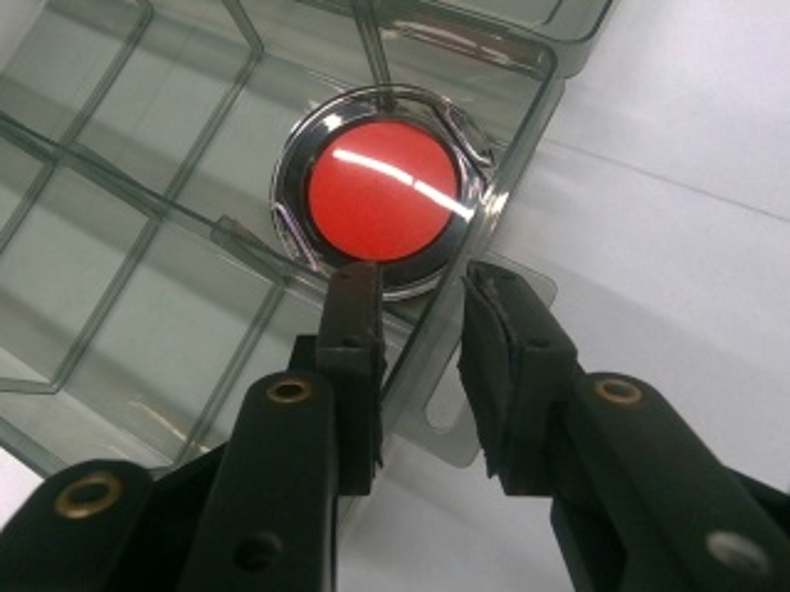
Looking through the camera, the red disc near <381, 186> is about 0.142 metres away.
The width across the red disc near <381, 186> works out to 0.039 metres.
